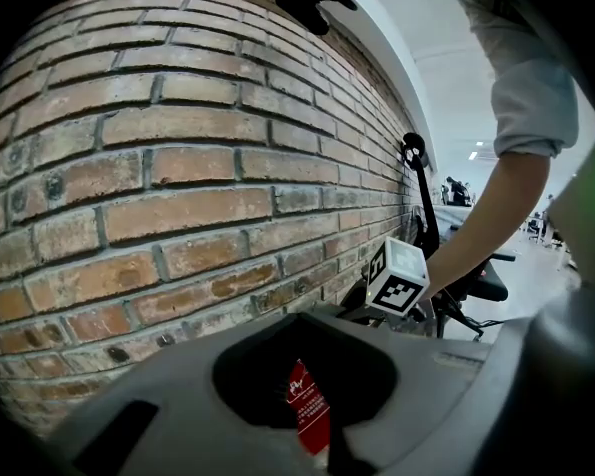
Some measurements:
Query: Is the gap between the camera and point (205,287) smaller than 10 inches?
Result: Yes
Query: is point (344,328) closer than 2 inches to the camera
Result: No
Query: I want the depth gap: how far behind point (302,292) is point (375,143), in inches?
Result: Just about 5.8 inches.
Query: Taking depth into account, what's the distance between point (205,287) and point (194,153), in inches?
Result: About 7.3 inches, straight-line.
